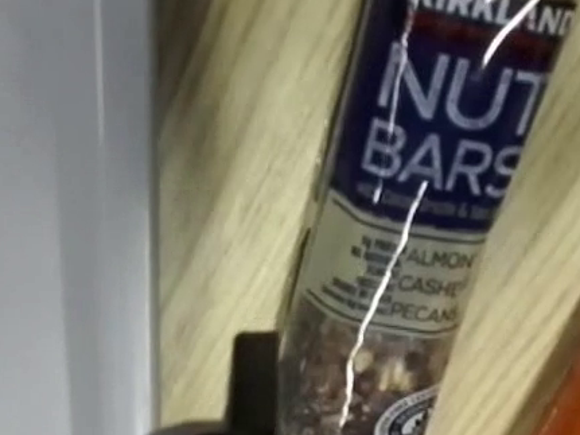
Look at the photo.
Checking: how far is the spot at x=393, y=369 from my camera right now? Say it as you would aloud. Twenty centimetres
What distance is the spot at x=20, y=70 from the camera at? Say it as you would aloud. Eighteen centimetres
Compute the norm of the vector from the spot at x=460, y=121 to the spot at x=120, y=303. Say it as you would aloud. Seven centimetres
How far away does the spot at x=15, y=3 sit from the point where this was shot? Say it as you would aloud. Eighteen centimetres
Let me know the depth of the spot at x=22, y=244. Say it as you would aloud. Twenty centimetres
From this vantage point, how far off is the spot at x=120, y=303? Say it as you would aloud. Nineteen centimetres
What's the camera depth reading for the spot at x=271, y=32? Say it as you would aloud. Nineteen centimetres
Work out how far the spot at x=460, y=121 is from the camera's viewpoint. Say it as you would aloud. Seventeen centimetres
